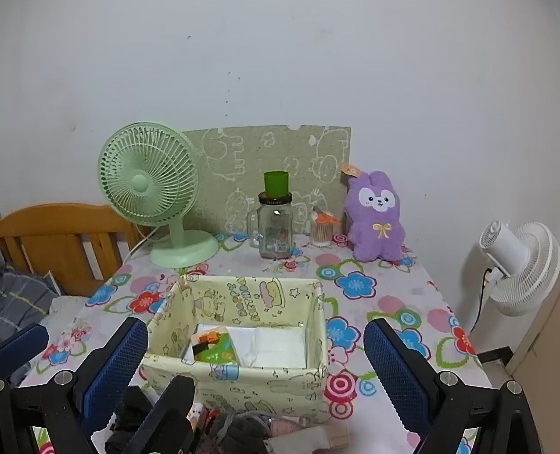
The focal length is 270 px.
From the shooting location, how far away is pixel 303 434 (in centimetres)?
21.2

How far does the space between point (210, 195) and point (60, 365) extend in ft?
1.760

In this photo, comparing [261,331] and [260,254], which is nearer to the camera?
[261,331]

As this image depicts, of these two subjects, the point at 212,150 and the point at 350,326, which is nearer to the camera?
the point at 350,326

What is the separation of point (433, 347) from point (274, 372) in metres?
0.274

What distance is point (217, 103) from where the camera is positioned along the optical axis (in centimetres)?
60.0

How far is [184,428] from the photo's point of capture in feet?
0.242

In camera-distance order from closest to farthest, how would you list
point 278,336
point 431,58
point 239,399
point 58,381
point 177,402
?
point 58,381 → point 177,402 → point 239,399 → point 278,336 → point 431,58

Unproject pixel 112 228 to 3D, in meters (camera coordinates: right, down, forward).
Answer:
(-0.494, -0.003, 0.693)

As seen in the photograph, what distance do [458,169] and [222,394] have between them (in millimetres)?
771

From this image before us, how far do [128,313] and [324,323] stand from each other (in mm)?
350

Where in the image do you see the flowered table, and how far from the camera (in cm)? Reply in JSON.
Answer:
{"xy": [389, 295], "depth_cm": 46.1}

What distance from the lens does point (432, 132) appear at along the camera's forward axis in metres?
0.603

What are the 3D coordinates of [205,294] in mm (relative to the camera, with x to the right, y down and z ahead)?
(-105, 95, 364)

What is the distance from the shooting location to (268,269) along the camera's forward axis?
0.557 meters

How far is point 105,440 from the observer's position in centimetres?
18.9

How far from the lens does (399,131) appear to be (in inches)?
24.01

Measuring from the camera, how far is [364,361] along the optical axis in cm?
32.6
